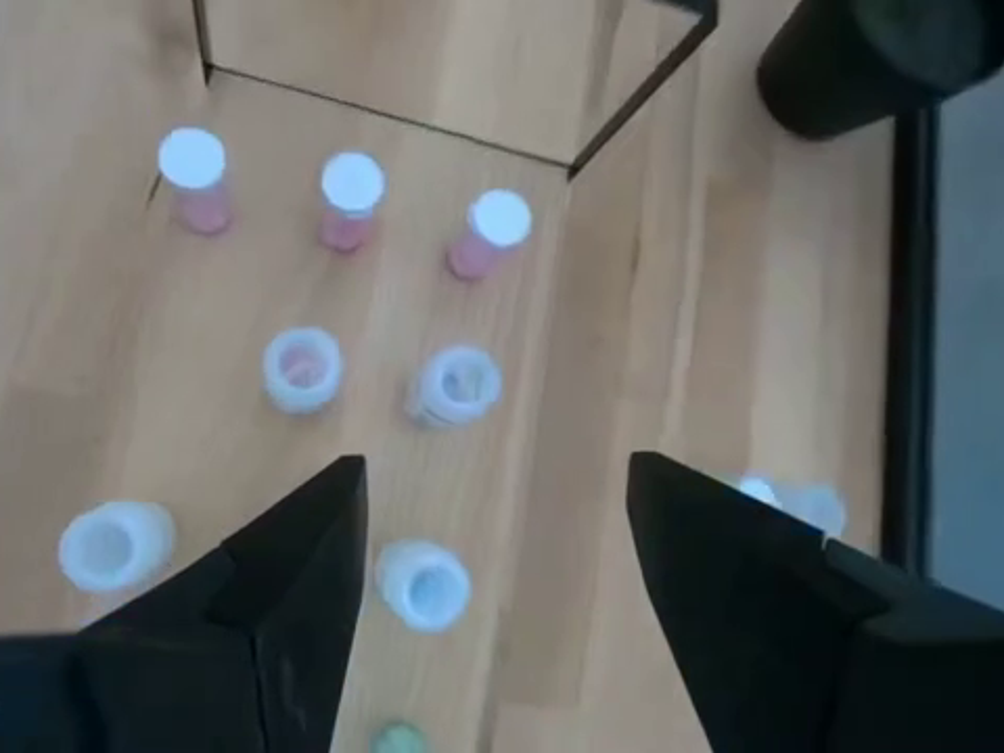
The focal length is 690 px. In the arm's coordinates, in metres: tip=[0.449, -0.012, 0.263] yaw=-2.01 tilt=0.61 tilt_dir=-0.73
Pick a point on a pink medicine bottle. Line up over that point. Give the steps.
Pink medicine bottle: pixel (352, 174)
Spot straight below the gripper: (354, 518)
Error right in the image ≈ -0.014 m
Error up in the image ≈ 0.141 m
Image right, in the arm's axes = (cos(yaw), sin(yaw)) = (cos(-2.01), sin(-2.01)) = (-0.425, -0.905)
Image up, in the arm's axes = (-sin(yaw), cos(yaw)) = (0.905, -0.425)
Move = error right × image right + error up × image up = -0.014 × (-0.425, -0.905) + 0.141 × (0.905, -0.425) = (0.134, -0.047) m
New position = tip + move = (0.449, -0.012) + (0.134, -0.047) = (0.583, -0.059) m
Distance to move = √(0.134² + (-0.047)²) = 0.142 m
Lined up before moving (within 0.02 m)? 0.142 ≥ 0.02, so no
